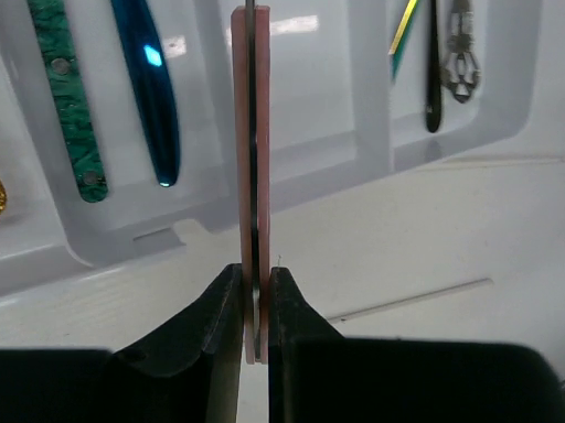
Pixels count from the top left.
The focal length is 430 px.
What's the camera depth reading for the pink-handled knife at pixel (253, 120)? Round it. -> 10cm
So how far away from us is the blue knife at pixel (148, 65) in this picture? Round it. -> 18cm
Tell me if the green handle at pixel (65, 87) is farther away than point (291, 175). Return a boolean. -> false
